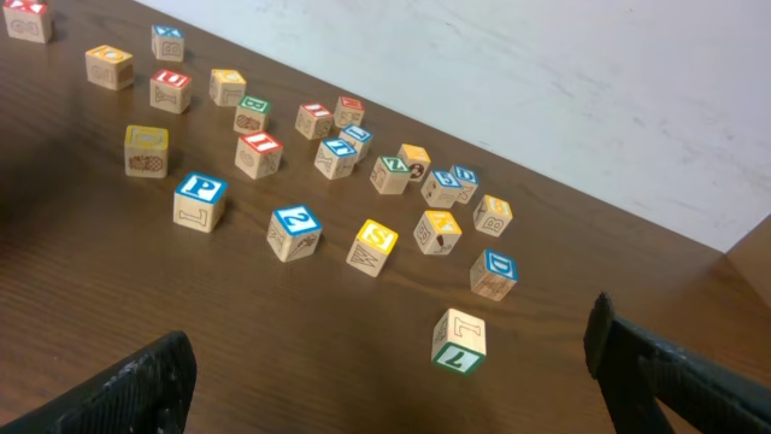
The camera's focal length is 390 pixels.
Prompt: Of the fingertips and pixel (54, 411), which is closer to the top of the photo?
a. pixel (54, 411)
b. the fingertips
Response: b. the fingertips

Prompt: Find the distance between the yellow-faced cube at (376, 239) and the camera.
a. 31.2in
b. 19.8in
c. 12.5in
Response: c. 12.5in

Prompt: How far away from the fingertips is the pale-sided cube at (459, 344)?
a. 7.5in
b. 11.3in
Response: a. 7.5in

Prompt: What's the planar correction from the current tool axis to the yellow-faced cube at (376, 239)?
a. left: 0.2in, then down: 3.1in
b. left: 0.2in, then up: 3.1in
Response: a. left: 0.2in, then down: 3.1in

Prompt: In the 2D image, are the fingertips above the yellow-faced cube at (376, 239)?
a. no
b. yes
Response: a. no

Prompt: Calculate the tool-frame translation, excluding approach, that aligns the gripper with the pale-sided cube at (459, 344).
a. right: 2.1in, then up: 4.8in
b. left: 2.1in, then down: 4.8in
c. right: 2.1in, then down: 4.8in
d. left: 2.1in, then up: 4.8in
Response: c. right: 2.1in, then down: 4.8in

